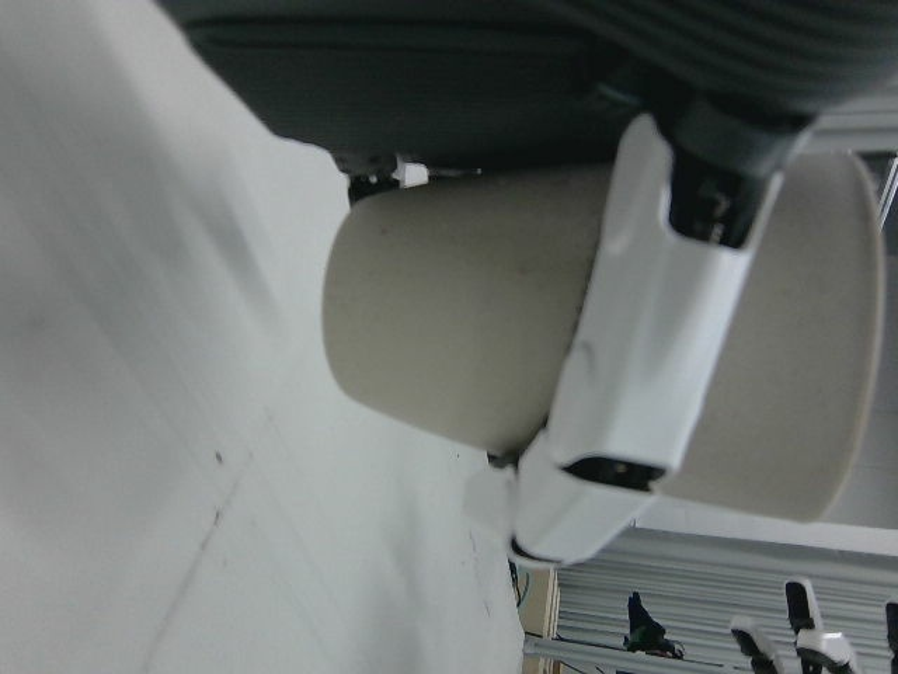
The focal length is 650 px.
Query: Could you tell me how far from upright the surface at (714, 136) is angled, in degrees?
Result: About 9°
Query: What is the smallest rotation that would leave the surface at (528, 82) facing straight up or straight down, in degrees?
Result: About 89°
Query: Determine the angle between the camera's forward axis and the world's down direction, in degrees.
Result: About 76°
